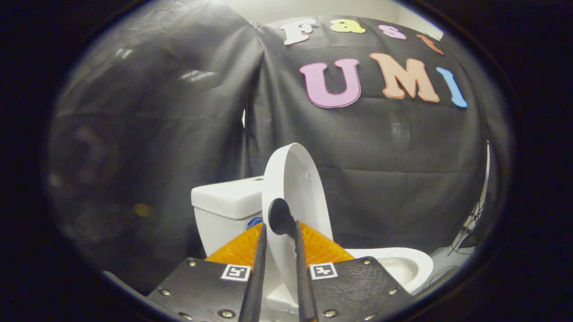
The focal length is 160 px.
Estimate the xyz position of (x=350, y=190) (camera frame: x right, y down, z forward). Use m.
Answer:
(0.293, 0.153, 0.669)

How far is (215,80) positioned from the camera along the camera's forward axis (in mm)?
551

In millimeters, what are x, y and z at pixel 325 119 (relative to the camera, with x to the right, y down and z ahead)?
(194, -232, 735)

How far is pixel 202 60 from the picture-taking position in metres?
0.500

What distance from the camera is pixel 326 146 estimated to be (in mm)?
726

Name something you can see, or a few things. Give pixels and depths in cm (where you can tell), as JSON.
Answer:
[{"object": "white tank", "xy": [225, 204], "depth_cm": 18.2}, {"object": "white toilet lid", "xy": [300, 186]}]

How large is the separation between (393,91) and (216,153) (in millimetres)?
858

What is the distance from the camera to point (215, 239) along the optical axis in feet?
0.652

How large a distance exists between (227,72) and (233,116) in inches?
10.76

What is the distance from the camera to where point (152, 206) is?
336 millimetres

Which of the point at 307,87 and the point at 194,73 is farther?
the point at 307,87

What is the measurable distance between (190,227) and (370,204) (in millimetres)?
742

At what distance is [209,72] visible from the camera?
1.732ft

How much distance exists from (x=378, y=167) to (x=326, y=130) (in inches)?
12.30

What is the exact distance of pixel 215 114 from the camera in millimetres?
545

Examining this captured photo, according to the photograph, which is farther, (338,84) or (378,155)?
(338,84)

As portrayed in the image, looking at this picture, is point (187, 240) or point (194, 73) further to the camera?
point (194, 73)

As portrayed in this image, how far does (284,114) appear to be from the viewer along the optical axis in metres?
0.806
